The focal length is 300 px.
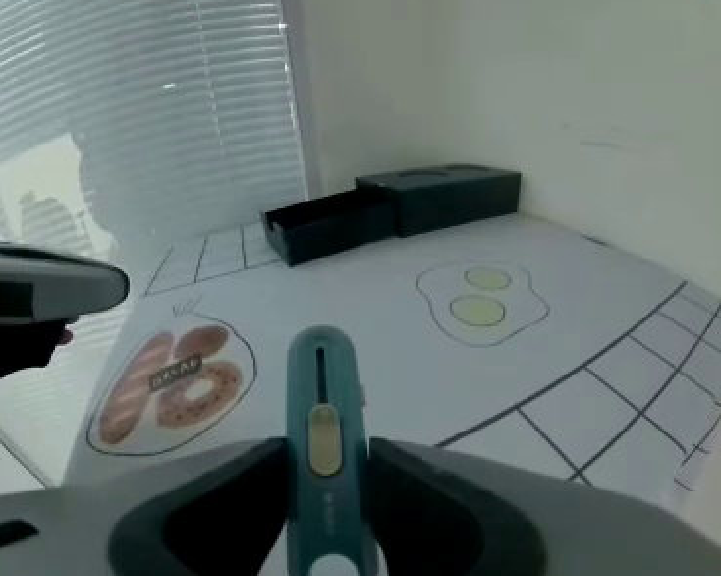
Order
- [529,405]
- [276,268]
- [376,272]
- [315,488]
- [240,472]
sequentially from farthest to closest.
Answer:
[276,268] > [376,272] > [529,405] > [315,488] > [240,472]

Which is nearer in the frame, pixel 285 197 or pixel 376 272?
pixel 376 272

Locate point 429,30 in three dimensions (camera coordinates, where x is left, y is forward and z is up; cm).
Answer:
(-15.1, 49.7, 52.2)

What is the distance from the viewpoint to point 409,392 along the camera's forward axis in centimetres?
18.0

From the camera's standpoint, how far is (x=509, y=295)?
0.858ft

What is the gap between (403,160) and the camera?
1.986 feet

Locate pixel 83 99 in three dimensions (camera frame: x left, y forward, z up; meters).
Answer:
(0.490, 0.353, 0.353)

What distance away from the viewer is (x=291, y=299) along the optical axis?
28.9 cm

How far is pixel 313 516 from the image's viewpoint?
83 mm

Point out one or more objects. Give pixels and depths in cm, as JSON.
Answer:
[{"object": "knife", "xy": [323, 392], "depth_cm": 10.9}]

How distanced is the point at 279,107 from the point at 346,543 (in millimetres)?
624

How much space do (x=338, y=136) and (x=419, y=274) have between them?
0.373m

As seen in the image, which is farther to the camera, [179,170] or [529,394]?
[179,170]

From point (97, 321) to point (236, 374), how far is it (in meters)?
0.555

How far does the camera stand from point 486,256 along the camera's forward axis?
33.6cm

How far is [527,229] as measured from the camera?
40.2 centimetres

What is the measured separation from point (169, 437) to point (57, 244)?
588 mm

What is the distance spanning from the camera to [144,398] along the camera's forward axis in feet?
0.583
